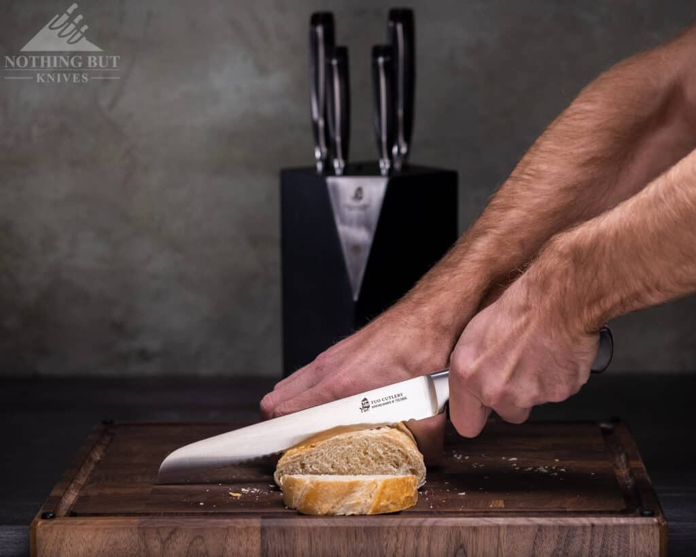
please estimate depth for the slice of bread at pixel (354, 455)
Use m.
1.21 metres

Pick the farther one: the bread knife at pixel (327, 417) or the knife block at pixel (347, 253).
the knife block

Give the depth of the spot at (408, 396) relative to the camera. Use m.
1.23 metres

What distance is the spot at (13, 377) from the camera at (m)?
1.75 metres

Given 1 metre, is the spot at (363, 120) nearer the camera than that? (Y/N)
N

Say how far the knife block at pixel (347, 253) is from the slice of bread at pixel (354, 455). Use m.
0.34 metres

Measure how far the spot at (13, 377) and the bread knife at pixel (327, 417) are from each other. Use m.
0.63 metres

